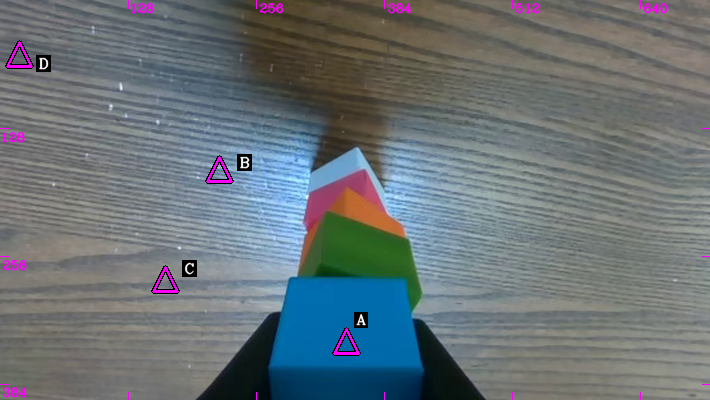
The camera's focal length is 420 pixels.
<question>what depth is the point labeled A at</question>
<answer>8.1 cm</answer>
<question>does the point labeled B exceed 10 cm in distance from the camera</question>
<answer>Yes</answer>
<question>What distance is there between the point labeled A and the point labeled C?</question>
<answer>17.1 cm</answer>
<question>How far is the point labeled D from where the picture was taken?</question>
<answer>17.2 cm</answer>
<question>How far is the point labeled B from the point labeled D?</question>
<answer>9.3 cm</answer>
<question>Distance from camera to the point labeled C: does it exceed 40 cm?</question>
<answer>No</answer>
